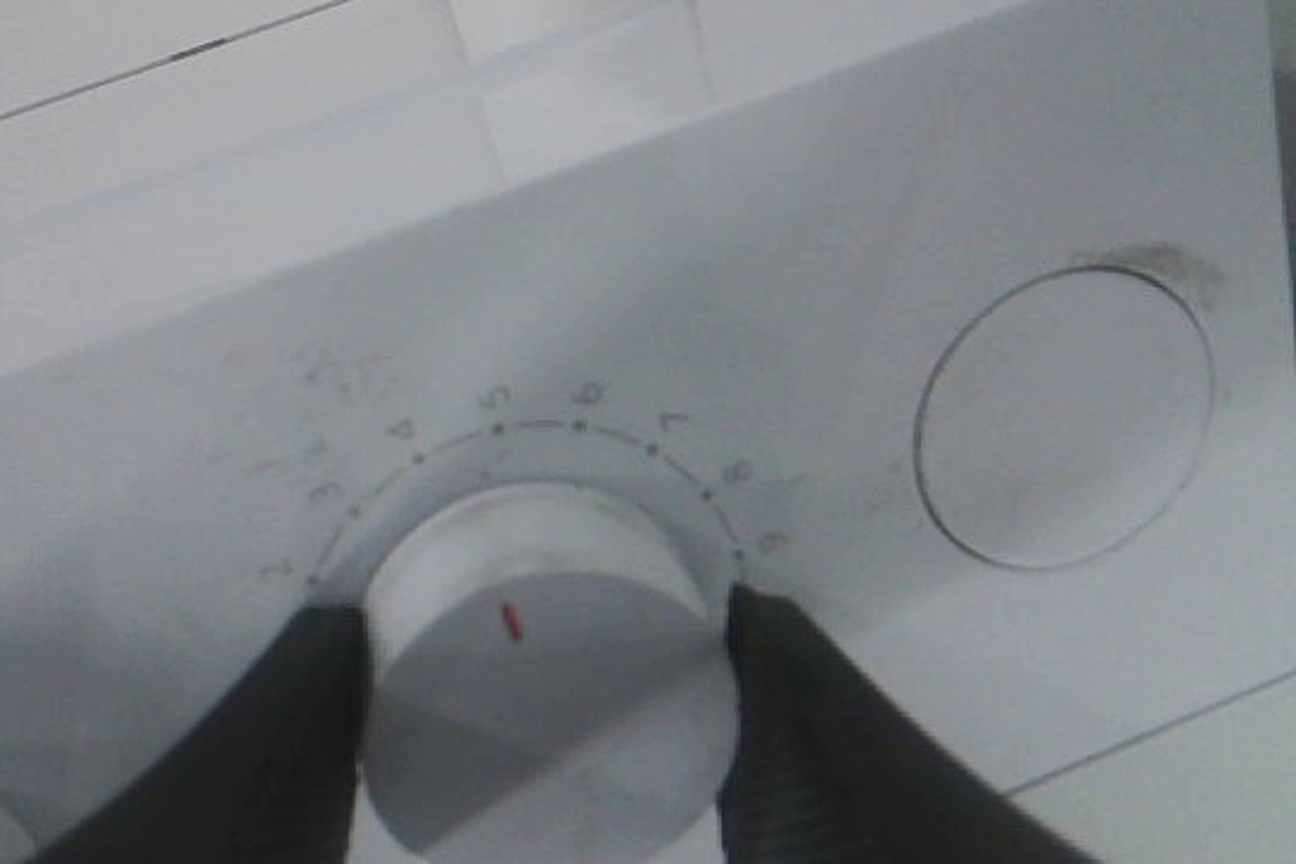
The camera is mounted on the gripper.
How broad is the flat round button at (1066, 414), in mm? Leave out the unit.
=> 36
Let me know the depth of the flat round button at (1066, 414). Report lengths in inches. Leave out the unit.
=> 5.3
